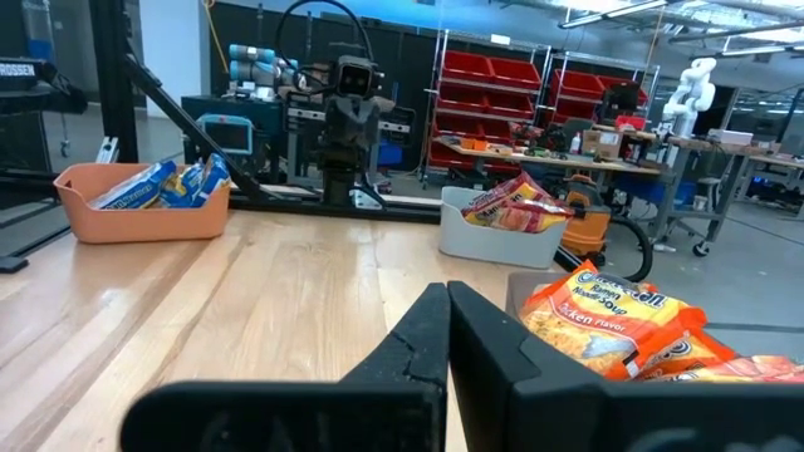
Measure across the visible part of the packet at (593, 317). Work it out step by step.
Actual size: about 11.5 cm
Edge pixels: (536, 293), (668, 349)
Apparent size = sqrt((668 - 536)^2 + (349 - 293)^2) = 143 px
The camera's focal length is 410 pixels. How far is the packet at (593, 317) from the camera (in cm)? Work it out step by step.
Distance from the camera = focal length * actual size / apparent size = 410 * 11.5 / 143 = 33.0 cm
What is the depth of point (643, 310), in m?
0.314
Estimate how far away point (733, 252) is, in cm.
371.8
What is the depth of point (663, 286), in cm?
277.9
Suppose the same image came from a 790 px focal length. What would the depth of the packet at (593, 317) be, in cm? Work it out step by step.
Distance from the camera = focal length * actual size / apparent size = 790 * 11.5 / 143 = 63.5 cm
